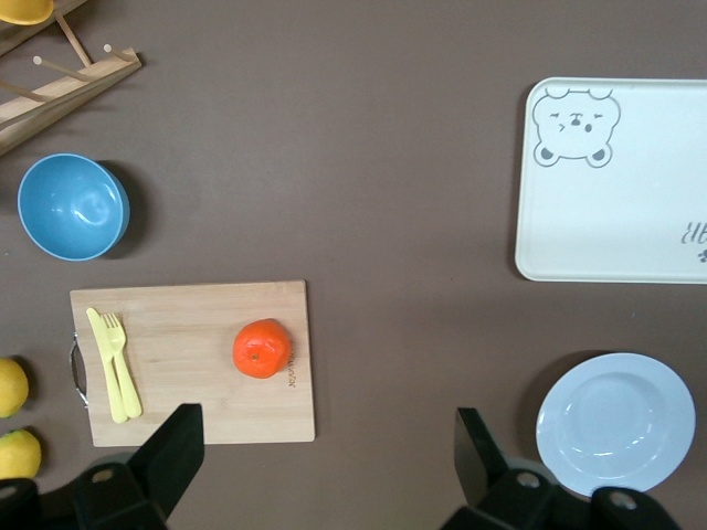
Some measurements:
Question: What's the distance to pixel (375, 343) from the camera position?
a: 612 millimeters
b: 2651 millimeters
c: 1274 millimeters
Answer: a

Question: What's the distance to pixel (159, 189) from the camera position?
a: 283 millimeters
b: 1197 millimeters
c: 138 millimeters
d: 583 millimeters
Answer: d

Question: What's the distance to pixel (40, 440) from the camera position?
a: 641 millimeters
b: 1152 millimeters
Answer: a

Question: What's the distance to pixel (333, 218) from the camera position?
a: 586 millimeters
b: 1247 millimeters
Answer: a

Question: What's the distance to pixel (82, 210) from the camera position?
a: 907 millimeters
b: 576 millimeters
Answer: b

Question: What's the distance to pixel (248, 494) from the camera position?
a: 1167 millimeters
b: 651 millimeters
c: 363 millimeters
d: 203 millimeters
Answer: b

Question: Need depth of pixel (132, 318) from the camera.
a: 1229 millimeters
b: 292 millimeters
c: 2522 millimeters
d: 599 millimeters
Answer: d

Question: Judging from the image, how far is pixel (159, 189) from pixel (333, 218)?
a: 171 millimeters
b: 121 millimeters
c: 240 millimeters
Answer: c

